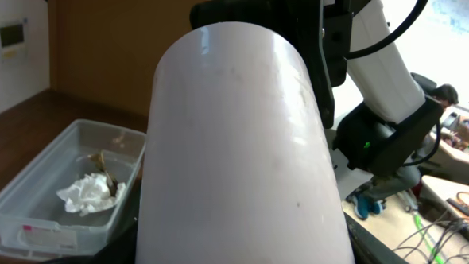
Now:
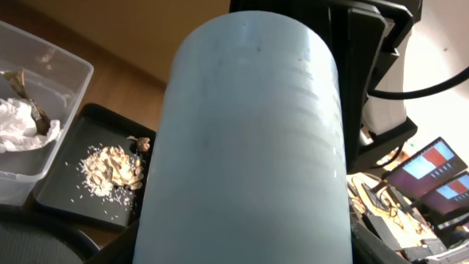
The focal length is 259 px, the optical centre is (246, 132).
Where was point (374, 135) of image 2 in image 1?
[393, 124]
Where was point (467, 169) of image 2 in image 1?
out of view
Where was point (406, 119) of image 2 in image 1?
[425, 100]
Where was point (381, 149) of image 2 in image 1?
[409, 139]
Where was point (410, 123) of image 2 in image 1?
[431, 102]
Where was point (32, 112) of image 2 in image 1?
[107, 180]
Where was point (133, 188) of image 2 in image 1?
hidden
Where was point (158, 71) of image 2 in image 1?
hidden
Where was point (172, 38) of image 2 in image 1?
hidden
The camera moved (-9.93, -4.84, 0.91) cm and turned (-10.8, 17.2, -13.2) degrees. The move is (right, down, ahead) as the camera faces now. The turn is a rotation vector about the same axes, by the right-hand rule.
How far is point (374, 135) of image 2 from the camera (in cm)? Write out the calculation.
Match in image 1: (393, 124)
Lens distortion: small
Without the rotation = (393, 124) rotated by (10.8, -17.2, 13.2) degrees = (308, 100)
Shift in x = 308 - 374 = -66 px
Pixels from centre = 308 - 246 = 62 px
Depth = (focal length * move right - pixels from centre * move ahead) / shift = (259 * (-9.93) - 62 * 0.91) / (-66) = (-2571.87 - 56.42) / (-66) = -2628.29 / (-66) = 39.8 cm
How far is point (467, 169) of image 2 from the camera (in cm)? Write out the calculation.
Match in image 1: out of view, so can't triangulate
Depth ~ 129.2 cm
